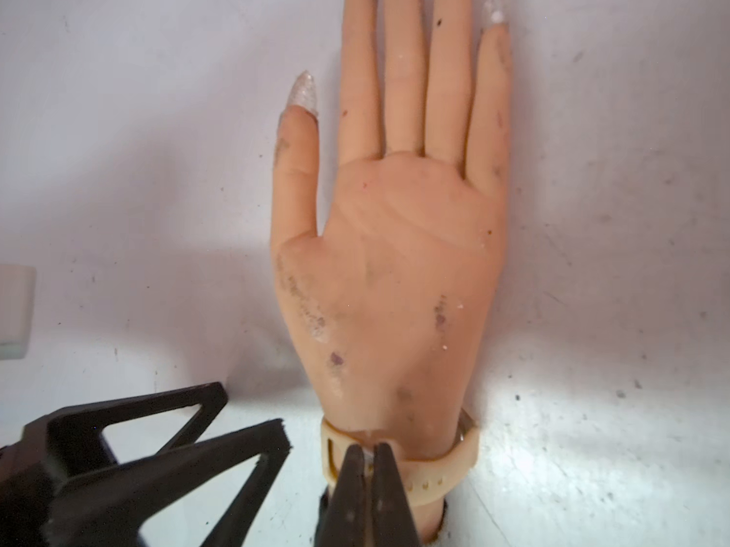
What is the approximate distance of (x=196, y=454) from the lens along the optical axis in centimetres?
12.4

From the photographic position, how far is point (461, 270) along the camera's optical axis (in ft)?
0.352

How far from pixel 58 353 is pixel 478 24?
0.432 m

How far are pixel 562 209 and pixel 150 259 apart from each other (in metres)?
0.262

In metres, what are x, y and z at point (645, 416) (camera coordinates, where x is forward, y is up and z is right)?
(0.111, -0.047, 0.099)

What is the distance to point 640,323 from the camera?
10.9 centimetres

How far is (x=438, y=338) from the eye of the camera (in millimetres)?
108

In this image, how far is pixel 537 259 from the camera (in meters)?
0.123

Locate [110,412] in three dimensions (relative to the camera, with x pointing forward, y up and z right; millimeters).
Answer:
(178, -69, -134)

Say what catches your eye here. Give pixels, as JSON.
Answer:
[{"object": "watch", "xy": [431, 469]}]

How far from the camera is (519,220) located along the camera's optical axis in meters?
0.124

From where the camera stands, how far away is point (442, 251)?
0.108 meters

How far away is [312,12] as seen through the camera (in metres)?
0.163

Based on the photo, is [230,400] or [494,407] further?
[230,400]

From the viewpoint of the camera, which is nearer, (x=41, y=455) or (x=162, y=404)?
(x=41, y=455)

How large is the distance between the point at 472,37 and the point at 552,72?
0.031 metres

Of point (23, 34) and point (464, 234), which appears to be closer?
point (464, 234)
